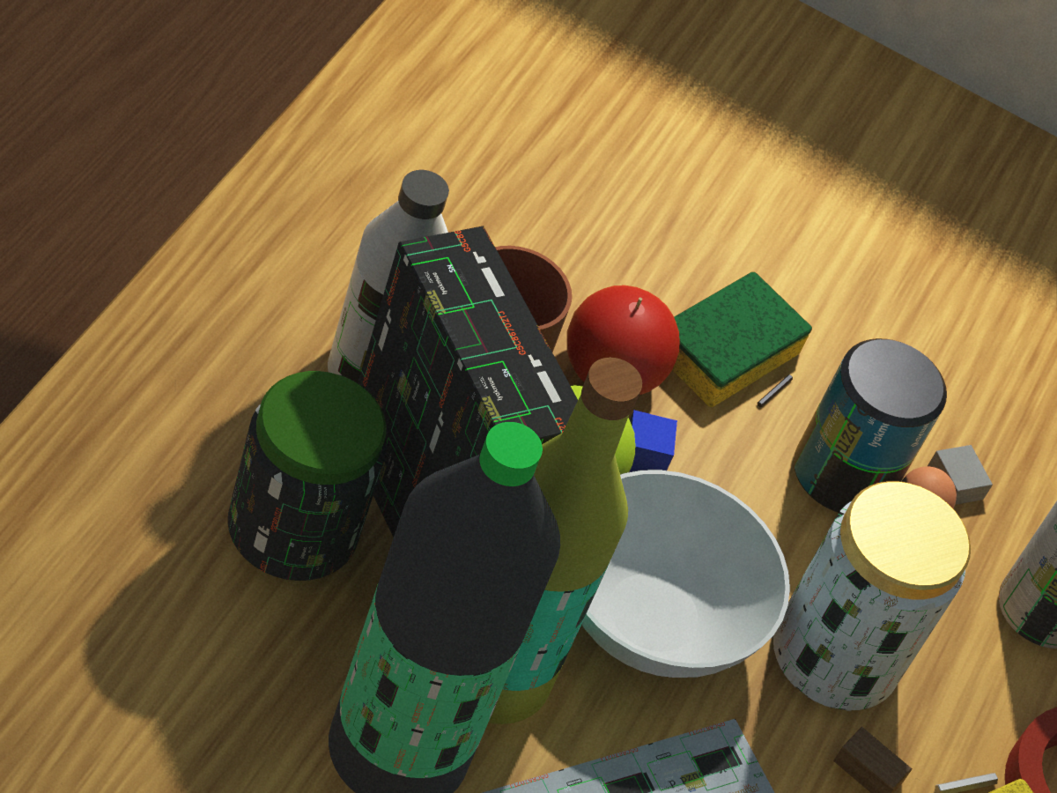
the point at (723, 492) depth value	5.5 feet
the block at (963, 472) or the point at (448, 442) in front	the point at (448, 442)
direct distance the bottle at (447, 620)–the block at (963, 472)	1.8 feet
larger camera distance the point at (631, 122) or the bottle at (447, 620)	the point at (631, 122)
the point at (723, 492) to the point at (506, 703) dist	0.7 feet
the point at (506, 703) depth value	5.1 feet
